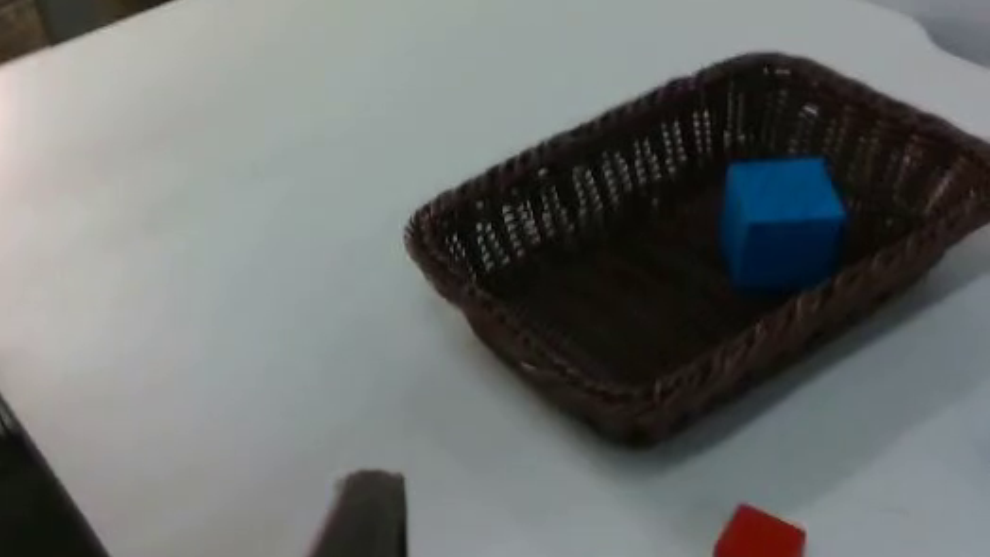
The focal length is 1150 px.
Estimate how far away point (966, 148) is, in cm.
63.4
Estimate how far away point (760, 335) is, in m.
0.534
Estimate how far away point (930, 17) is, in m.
0.869
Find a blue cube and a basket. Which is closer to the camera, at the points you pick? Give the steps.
Blue cube: at (783, 218), depth ~ 60.1 cm
Basket: at (577, 255), depth ~ 67.8 cm
Depths: 60.1 < 67.8
Answer: blue cube
